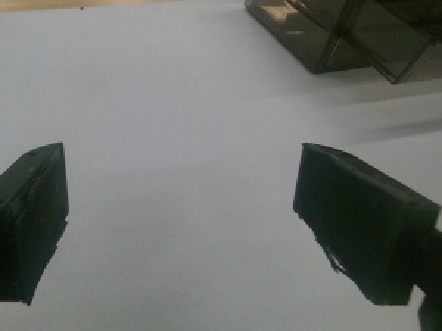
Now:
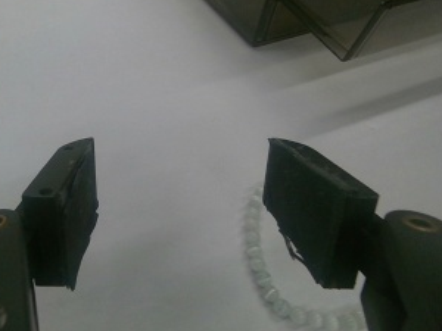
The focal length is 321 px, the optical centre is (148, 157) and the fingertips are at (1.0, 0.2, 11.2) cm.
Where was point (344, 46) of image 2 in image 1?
[394, 73]
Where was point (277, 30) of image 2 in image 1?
[337, 62]
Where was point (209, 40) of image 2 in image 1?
[277, 66]
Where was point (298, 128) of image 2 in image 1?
[344, 139]
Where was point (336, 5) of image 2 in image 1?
[390, 41]
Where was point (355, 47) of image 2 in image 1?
[404, 73]
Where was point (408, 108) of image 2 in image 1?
out of view
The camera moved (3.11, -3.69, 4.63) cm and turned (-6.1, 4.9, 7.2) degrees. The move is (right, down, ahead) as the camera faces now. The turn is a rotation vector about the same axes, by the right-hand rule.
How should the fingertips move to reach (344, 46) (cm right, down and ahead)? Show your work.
In image 1: (394, 73)
Lens distortion: small
Without the rotation = (394, 73) rotated by (6.1, -4.9, -7.2) degrees = (347, 13)
Shift in y = 13 - 46 = -33 px
Pixels from centre = 13 - 157 = -144 px
Depth = (focal length * move down - pixels from centre * move ahead) / shift = (321 * (-3.69) - (-144) * 4.63) / (-33) = (-1184.49 - (-666.72)) / (-33) = -517.77 / (-33) = 15.7 cm
Right of the camera = (x - centre x) * depth / focal length = (344 - 148) * 15.7 / 321 = 9.6 cm
Down from the camera = (y - centre y) * depth / focal length = (46 - 157) * 15.7 / 321 = -5.4 cm
Offset = (right, down, depth) - fingertips = (9.6, -5.4, 15.7) - (1.0, 0.2, 11.2) = (8.6, -5.6, 4.5) cm
Between the fingers? no
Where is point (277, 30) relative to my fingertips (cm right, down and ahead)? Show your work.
In image 1: (337, 62)
Lens distortion: small
Without the rotation = (337, 62) rotated by (6.1, -4.9, -7.2) degrees = (293, 7)
Shift in y = 7 - 30 = -23 px
Pixels from centre = 7 - 157 = -150 px
Depth = (focal length * move down - pixels from centre * move ahead) / shift = (321 * (-3.69) - (-150) * 4.63) / (-23) = (-1184.49 - (-694.5)) / (-23) = -489.99 / (-23) = 21.3 cm
Right of the camera ~ 8.6 cm
Down from the camera ~ -8.6 cm
Offset = (right, down, depth) - fingertips = (8.6, -8.6, 21.3) - (1.0, 0.2, 11.2) = (7.6, -8.8, 10.1) cm
Between the fingers? no
